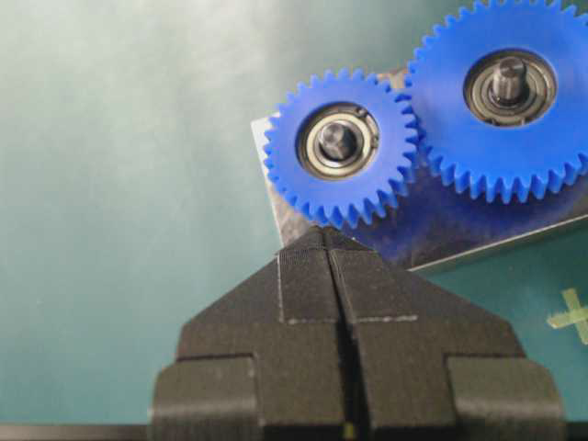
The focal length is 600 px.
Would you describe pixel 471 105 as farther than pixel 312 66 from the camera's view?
No

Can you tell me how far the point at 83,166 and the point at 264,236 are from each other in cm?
12.8

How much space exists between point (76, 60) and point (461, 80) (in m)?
0.26

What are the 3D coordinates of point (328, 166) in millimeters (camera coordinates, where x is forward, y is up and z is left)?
(239, 25, -15)

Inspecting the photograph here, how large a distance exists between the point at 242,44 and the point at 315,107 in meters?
0.12

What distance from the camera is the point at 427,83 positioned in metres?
0.24

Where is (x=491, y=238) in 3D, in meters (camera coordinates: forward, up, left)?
(0.260, -0.004, -0.087)

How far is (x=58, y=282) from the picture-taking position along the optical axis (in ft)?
1.14

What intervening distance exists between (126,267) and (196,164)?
2.76 inches

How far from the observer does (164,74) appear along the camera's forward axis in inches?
14.13

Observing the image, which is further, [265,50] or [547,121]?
[265,50]

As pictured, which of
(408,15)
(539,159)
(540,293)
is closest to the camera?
(539,159)

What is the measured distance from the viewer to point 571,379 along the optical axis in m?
0.26

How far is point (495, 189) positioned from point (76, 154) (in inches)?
9.89

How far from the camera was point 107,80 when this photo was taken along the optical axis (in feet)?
1.22

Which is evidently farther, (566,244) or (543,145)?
(566,244)

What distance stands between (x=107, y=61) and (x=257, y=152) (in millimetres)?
126

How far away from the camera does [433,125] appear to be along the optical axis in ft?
0.78

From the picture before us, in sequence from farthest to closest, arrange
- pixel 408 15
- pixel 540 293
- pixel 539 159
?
pixel 408 15 → pixel 540 293 → pixel 539 159

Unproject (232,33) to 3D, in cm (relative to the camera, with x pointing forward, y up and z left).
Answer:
(35.0, 11.5, 3.4)

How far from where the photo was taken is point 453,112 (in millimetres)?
236

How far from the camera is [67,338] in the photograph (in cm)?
33.8

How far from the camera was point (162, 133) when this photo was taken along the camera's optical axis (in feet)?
1.15
